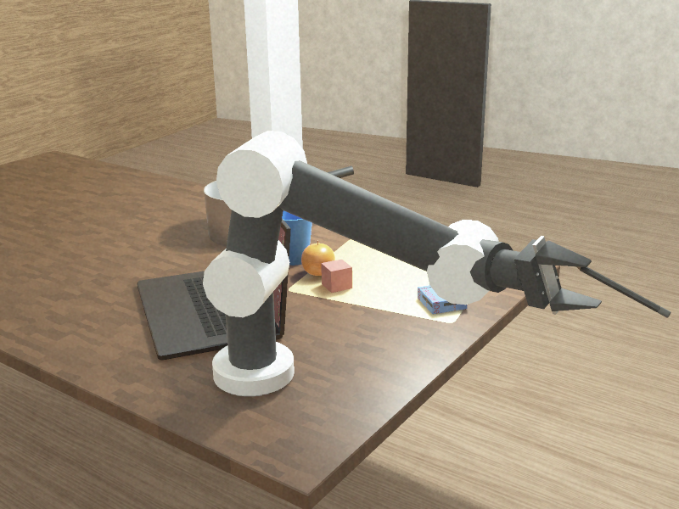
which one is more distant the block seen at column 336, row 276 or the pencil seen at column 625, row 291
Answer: the block
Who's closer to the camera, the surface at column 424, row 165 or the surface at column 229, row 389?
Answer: the surface at column 229, row 389
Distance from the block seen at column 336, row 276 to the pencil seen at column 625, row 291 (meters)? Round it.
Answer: 0.7 m
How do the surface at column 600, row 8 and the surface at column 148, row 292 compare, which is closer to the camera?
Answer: the surface at column 148, row 292
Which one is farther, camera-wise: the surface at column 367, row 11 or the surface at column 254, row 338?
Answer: the surface at column 367, row 11
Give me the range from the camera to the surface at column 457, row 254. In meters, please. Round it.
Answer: 1.2 m
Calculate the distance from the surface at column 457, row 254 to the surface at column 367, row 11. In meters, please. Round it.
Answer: 4.2 m
